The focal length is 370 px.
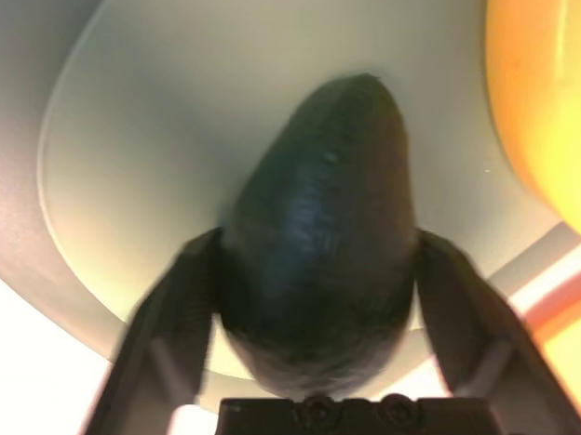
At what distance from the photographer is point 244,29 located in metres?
0.104

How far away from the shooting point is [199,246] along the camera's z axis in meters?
0.101

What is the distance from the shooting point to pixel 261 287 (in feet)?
0.303

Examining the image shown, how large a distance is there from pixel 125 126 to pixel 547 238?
0.596 feet

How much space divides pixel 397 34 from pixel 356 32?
0.014 m

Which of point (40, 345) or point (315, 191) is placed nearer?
point (315, 191)

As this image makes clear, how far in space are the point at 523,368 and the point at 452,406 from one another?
0.020 meters

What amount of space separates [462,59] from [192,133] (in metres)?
0.093

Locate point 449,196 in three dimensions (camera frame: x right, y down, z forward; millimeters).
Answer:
(63, -8, 147)

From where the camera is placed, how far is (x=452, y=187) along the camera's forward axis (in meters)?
0.145

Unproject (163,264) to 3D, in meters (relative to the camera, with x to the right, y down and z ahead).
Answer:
(-0.046, 0.017, 0.131)

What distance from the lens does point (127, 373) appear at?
68 millimetres

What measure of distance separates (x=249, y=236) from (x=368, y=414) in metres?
0.051

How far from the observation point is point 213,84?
0.356 ft

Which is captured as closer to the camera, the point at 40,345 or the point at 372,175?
the point at 372,175

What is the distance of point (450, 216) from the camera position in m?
0.151

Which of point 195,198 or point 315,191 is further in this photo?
point 195,198

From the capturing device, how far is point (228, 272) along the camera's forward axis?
10.2 cm

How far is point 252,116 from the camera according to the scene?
115 millimetres

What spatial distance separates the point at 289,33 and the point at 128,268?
9.4cm

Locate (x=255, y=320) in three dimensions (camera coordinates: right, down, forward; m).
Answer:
(-0.009, 0.027, 0.095)
